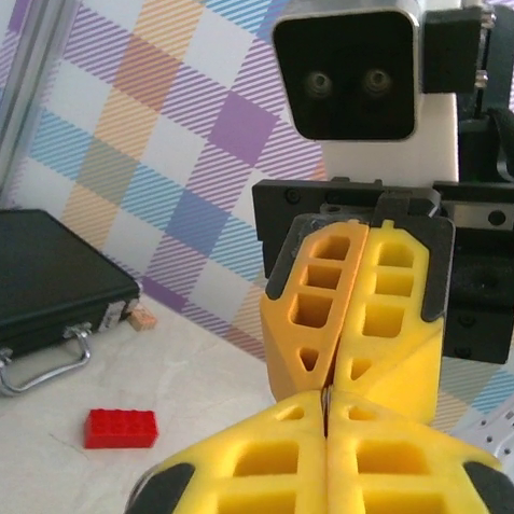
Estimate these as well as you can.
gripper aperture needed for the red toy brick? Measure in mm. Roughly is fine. Around 34 mm
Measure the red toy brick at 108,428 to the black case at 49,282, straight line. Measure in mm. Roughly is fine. Around 181 mm
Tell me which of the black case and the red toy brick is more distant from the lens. The black case
